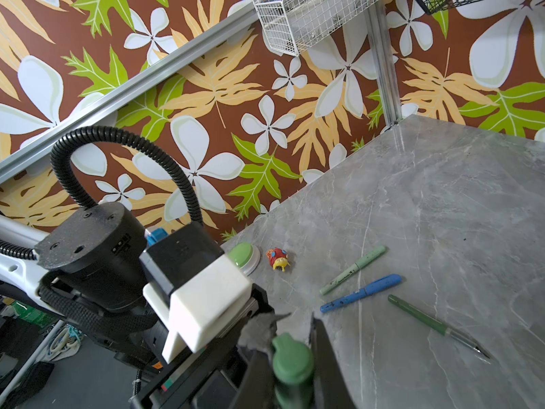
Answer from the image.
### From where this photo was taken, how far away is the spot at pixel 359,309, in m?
0.360 m

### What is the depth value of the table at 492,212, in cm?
35.1 cm

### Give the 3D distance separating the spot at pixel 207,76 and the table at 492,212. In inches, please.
24.2 in

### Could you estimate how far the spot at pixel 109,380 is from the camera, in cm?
53.2 cm

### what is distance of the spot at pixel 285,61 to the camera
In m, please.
0.574 m

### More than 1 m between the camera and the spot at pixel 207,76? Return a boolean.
False

